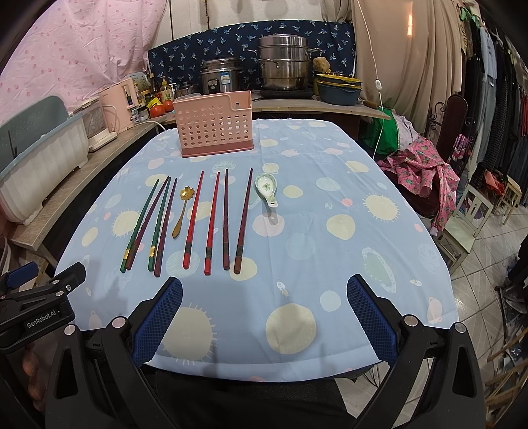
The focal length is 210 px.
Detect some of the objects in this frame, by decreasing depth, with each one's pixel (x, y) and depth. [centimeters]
red tomato: [168, 105], 94.3 cm
red tomato: [156, 110], 87.2 cm
pink floral garment: [415, 167], 84.6 cm
stainless steel steamer pot: [284, 60], 77.9 cm
pink plastic basket: [222, 122], 43.8 cm
white ceramic spoon: [265, 183], 36.5 cm
gold spoon: [187, 193], 34.5 cm
red chopstick: [134, 247], 26.7 cm
red chopstick: [159, 250], 26.1 cm
red chopstick: [239, 252], 25.7 cm
red chopstick: [186, 259], 24.8 cm

